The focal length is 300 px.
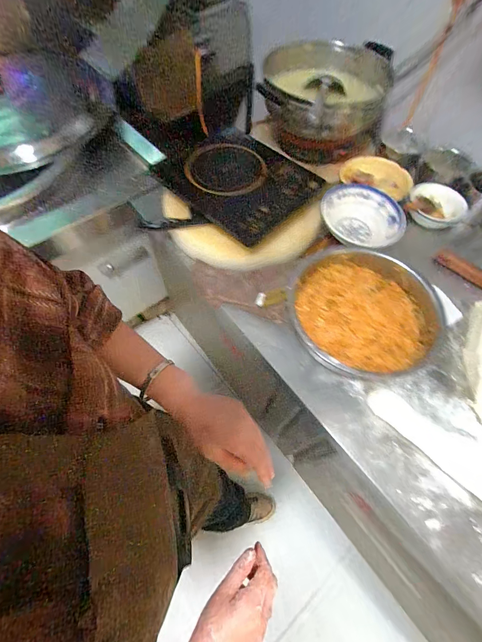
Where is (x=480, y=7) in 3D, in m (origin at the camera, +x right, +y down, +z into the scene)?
(0.537, -0.705, 0.672)

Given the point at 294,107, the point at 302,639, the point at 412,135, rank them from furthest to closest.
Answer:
the point at 302,639 → the point at 412,135 → the point at 294,107

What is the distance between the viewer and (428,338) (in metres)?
0.579

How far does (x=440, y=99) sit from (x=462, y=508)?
0.992 meters

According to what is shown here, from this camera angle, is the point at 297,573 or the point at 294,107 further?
the point at 297,573

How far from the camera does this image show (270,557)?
1.166m

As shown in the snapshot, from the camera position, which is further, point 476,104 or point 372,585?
point 372,585

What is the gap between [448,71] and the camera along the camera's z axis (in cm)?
77.6

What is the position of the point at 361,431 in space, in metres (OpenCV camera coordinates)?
(0.226, 0.207, 0.560)

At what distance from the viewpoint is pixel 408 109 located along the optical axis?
0.873 metres

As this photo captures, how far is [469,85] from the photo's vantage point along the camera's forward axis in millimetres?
772

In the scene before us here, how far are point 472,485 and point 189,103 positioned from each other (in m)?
1.321

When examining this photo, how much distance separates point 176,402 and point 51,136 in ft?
3.482

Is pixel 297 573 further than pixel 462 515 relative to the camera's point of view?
Yes

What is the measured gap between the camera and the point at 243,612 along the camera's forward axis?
12.57 inches

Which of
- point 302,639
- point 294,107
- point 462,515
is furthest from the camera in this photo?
point 302,639

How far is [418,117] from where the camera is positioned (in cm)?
87.2

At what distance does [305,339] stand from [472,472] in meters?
0.376

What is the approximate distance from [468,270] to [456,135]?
1.420 ft

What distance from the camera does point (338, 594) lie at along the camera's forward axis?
1100mm

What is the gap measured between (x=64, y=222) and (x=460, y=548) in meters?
1.136

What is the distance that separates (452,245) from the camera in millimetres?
869

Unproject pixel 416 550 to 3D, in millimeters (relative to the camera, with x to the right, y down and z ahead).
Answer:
(334, 437, 568)
